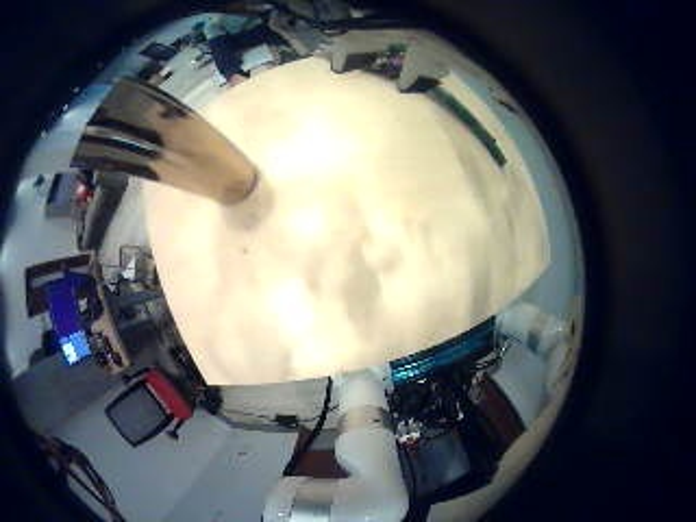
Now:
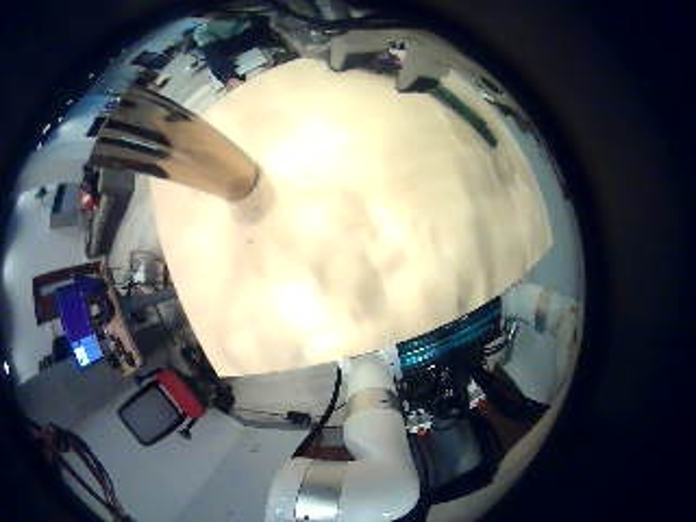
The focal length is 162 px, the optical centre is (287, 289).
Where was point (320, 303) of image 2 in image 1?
[313, 315]
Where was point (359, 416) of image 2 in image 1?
[351, 434]
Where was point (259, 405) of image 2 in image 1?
[247, 407]
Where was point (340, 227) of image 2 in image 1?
[338, 237]
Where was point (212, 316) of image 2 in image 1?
[200, 321]
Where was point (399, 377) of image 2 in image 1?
[390, 390]
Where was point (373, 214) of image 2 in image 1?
[372, 226]
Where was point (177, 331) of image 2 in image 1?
[165, 330]
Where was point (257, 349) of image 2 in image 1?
[247, 357]
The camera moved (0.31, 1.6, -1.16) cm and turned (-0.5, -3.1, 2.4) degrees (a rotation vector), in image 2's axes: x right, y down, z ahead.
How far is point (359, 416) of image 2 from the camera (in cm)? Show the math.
Same point in image 1: (351, 434)
Lens distortion: too large to triangulate
Depth by eye ≈ 18.1 cm
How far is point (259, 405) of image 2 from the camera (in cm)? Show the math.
Same point in image 1: (247, 407)
Lens distortion: too large to triangulate
Depth by eye ≈ 146.9 cm
